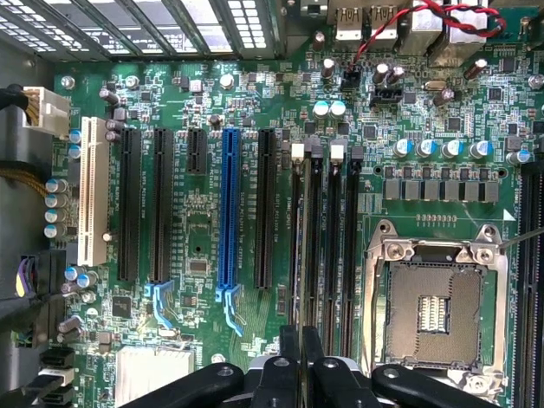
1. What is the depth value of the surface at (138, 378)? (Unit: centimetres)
19.6cm
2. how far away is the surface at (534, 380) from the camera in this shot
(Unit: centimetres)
18.2cm
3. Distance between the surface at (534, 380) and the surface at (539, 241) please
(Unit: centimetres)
7.5cm
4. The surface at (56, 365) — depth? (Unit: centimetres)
20.3cm
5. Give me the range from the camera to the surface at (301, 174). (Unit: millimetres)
193mm
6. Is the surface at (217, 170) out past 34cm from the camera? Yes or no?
No
